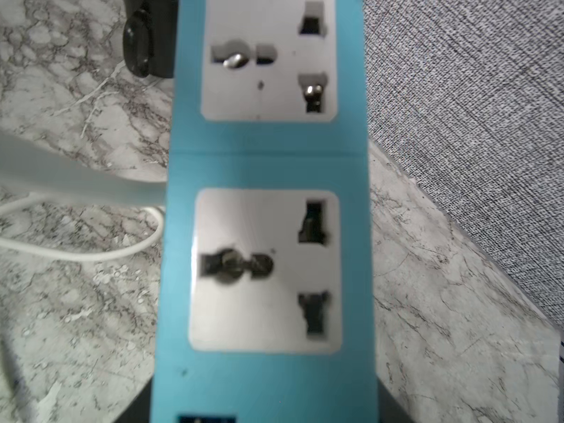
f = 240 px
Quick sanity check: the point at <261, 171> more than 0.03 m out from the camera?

Yep.

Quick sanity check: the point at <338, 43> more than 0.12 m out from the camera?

Nope.

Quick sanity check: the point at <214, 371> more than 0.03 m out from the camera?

Yep.

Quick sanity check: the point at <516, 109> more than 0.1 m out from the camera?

Yep.

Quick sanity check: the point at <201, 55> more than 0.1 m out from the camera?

Nope.

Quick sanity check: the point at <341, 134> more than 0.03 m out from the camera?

Yep.

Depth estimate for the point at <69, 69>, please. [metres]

About 0.29 m.

